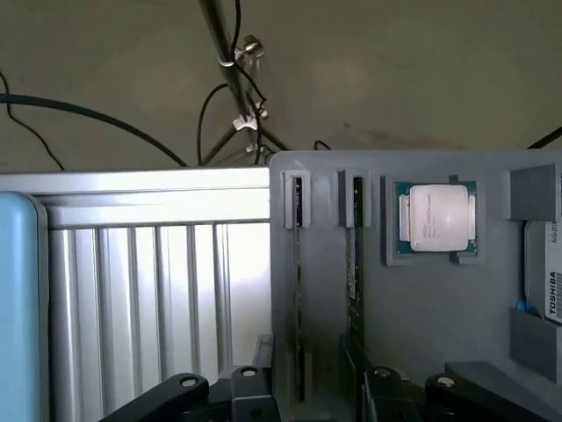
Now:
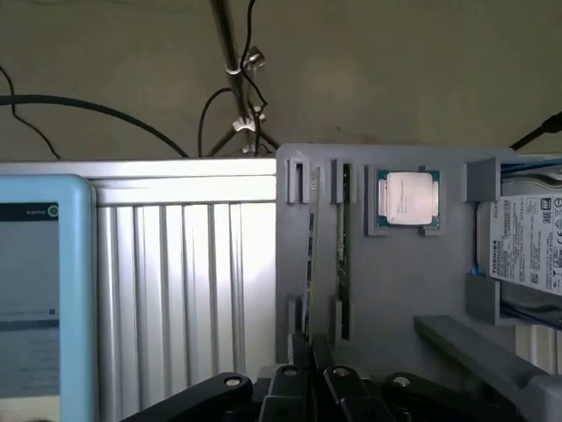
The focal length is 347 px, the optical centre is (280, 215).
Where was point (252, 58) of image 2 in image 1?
[248, 48]
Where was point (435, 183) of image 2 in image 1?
[472, 198]
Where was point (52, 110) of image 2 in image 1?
[48, 110]
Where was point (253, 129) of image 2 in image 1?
[254, 128]
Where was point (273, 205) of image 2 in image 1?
[268, 227]
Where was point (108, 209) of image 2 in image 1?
[65, 232]
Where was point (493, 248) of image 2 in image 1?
[550, 281]
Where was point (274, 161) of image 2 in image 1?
[268, 173]
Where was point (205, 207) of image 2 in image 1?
[184, 228]
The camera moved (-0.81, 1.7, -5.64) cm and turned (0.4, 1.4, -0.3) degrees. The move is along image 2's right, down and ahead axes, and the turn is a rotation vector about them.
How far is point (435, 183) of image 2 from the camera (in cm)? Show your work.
In image 1: (472, 198)
Lens distortion: small
Without the rotation = (472, 198) rotated by (-0.4, -1.4, 0.3) degrees = (461, 202)
Disparity in x = 461 - 435 = 26 px
Pixels from centre = 461 - 280 = 181 px
Depth = (focal length * move right - pixels from centre * move ahead) / disparity = (347 * (-0.81) - 181 * (-5.64)) / 26 = (-281.07 - (-1020.84)) / 26 = 739.77 / 26 = 28.5 cm
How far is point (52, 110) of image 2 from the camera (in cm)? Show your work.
In image 1: (48, 110)
Lens distortion: small
Without the rotation = (48, 110) rotated by (-0.4, -1.4, 0.3) degrees = (37, 110)
Disparity in x = 37 - 52 = -15 px
Pixels from centre = 37 - 280 = -243 px
Depth = (focal length * move right - pixels from centre * move ahead) / disparity = (347 * (-0.81) - (-243) * (-5.64)) / (-15) = (-281.07 - 1370.52) / (-15) = -1651.59 / (-15) = 110.1 cm
